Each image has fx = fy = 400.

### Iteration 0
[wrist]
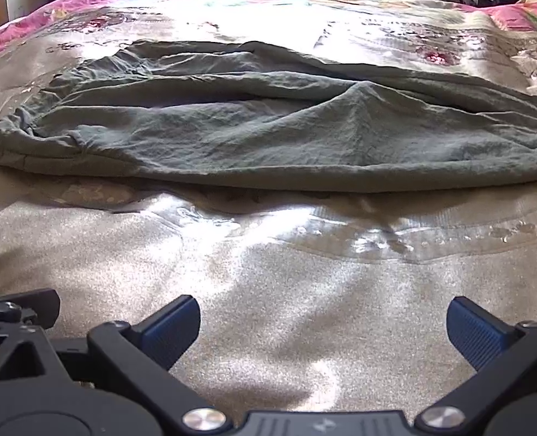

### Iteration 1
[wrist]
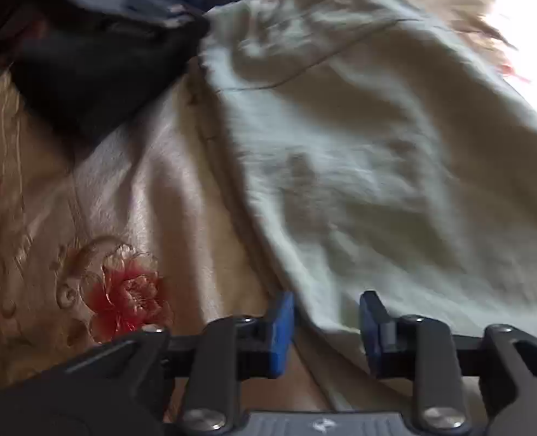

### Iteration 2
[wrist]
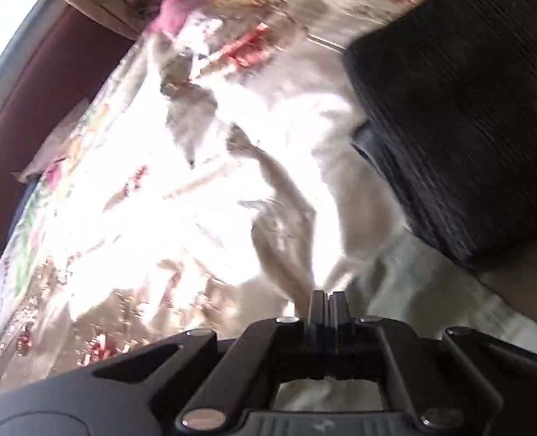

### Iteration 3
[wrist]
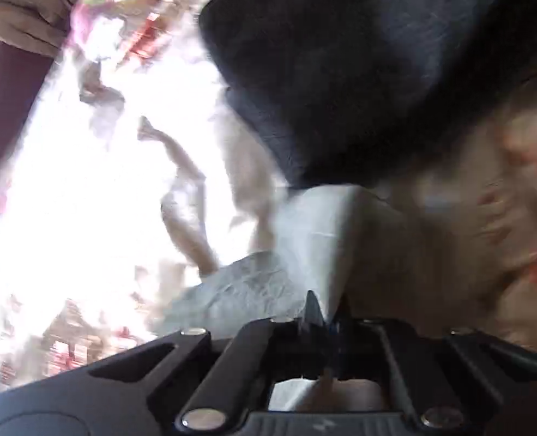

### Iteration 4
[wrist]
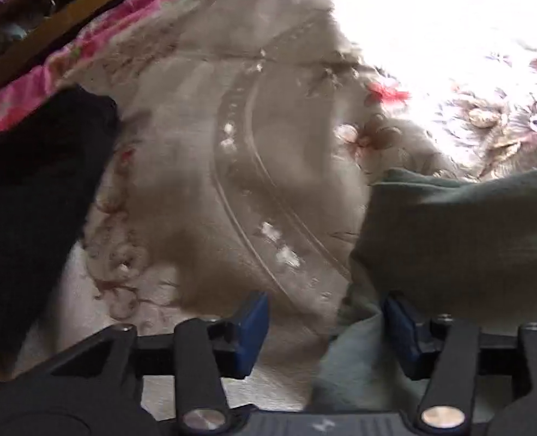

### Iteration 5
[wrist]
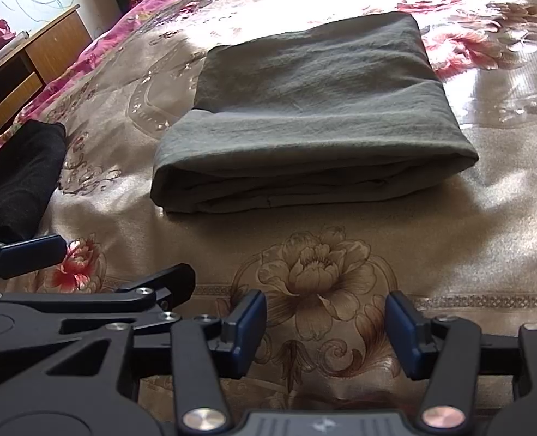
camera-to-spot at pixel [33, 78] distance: 1321 mm.
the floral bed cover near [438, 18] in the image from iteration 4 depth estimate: 324 mm.
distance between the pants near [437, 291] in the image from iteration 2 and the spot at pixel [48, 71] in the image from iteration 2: 2189 mm.
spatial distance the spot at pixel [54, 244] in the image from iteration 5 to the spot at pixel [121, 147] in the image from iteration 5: 210 mm.
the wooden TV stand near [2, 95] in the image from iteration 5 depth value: 1278 mm.
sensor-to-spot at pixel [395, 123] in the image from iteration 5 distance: 204 mm.
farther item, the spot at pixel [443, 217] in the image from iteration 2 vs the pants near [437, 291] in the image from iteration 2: The pants near [437, 291] in the image from iteration 2.
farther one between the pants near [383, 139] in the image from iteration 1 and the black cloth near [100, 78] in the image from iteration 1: The black cloth.
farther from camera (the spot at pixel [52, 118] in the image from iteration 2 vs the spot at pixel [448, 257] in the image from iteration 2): The spot at pixel [52, 118] in the image from iteration 2.
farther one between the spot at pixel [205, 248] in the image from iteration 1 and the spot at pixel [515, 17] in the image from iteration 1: The spot at pixel [515, 17] in the image from iteration 1.
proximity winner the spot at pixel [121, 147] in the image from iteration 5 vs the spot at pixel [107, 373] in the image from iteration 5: The spot at pixel [107, 373] in the image from iteration 5.
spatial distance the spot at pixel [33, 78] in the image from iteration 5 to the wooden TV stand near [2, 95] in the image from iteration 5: 147 mm.
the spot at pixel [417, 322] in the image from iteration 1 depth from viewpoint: 89 mm.
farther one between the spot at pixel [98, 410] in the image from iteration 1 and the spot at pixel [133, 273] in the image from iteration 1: The spot at pixel [133, 273] in the image from iteration 1.
